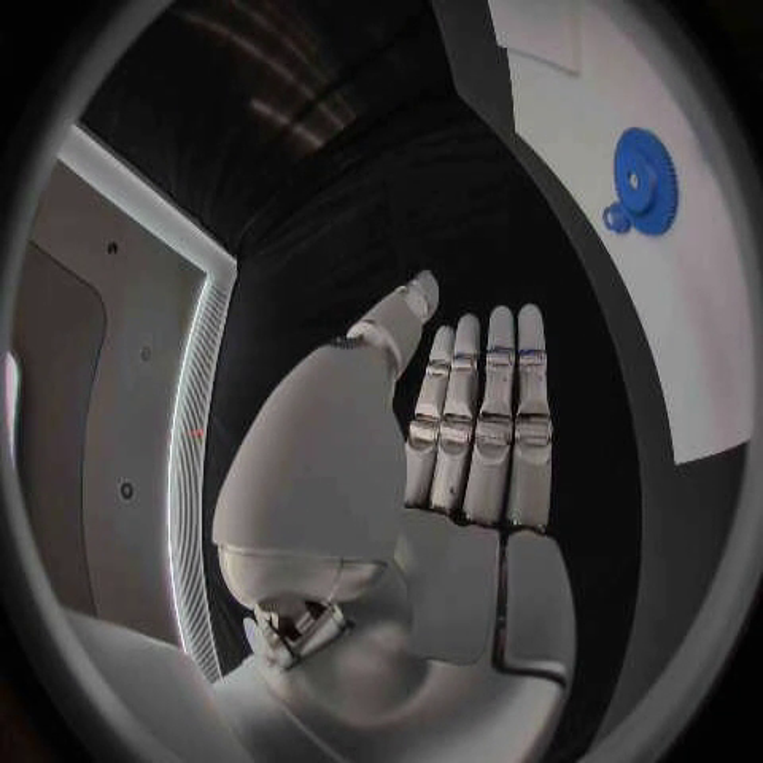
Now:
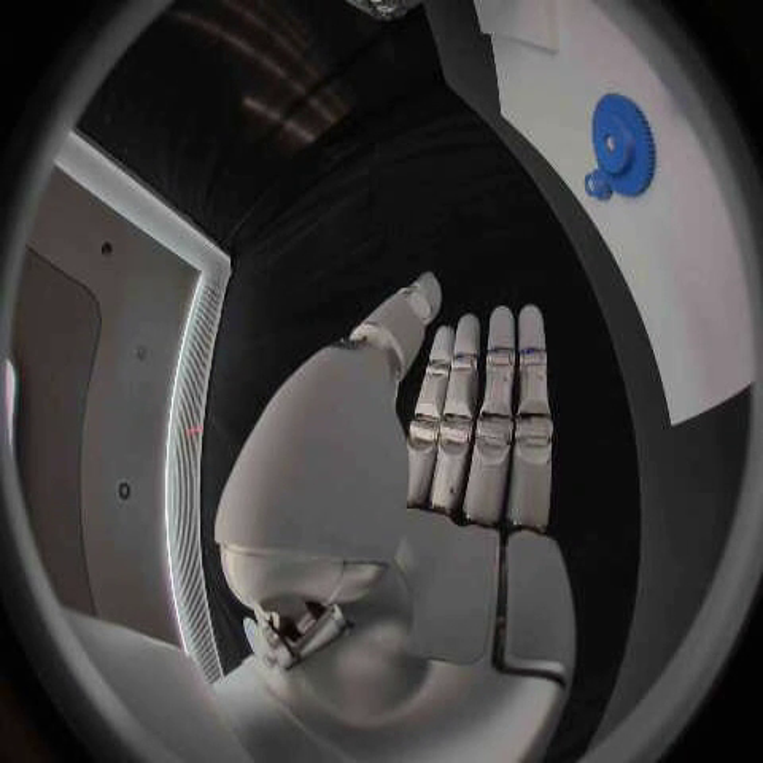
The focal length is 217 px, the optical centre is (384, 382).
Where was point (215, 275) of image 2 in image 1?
[221, 278]
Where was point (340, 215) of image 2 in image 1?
[347, 222]
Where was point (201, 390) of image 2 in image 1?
[205, 391]
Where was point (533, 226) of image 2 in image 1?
[540, 238]
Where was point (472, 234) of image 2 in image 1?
[480, 245]
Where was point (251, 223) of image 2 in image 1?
[258, 226]
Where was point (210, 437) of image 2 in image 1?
[213, 439]
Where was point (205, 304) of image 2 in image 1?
[210, 307]
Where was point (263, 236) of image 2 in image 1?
[269, 240]
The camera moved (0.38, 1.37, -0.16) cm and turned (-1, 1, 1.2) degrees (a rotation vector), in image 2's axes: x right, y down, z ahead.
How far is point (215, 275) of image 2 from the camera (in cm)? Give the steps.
Same point in image 1: (221, 278)
Lens distortion: too large to triangulate
Estimated depth ≈ 112.7 cm
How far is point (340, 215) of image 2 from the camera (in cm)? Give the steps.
Same point in image 1: (347, 222)
Lens distortion: too large to triangulate
Estimated depth ≈ 83.1 cm
